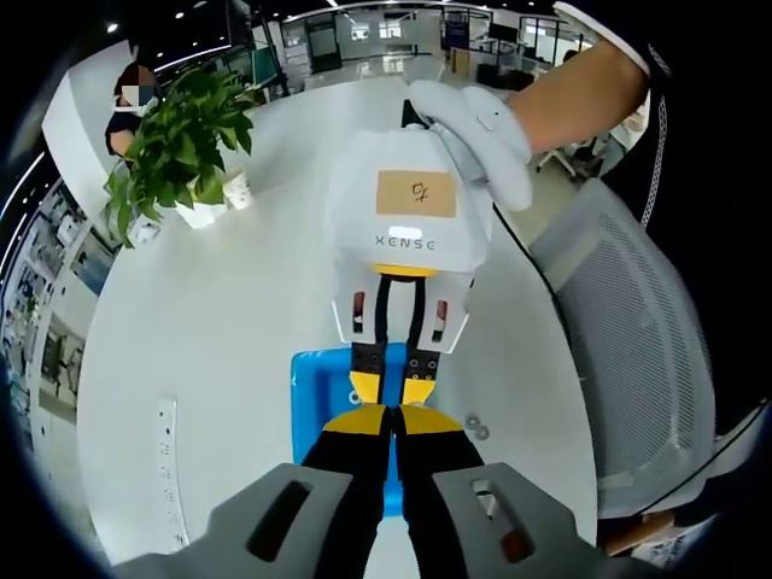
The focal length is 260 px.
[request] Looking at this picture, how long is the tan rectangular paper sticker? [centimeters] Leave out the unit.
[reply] 2.5
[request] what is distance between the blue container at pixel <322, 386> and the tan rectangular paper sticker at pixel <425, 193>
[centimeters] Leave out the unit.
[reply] 25.6
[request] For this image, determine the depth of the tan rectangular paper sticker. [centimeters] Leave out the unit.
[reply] 7.5
